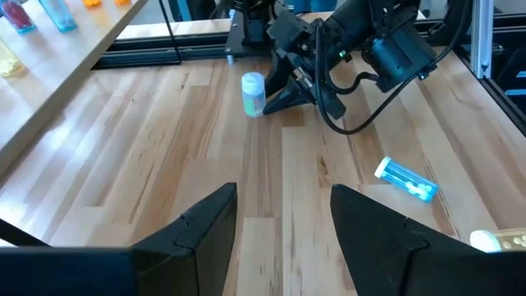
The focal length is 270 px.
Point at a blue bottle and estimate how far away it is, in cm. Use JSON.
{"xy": [391, 172], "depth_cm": 30.0}
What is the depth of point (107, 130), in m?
0.415
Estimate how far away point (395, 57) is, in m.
0.301
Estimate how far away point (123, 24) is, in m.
0.343
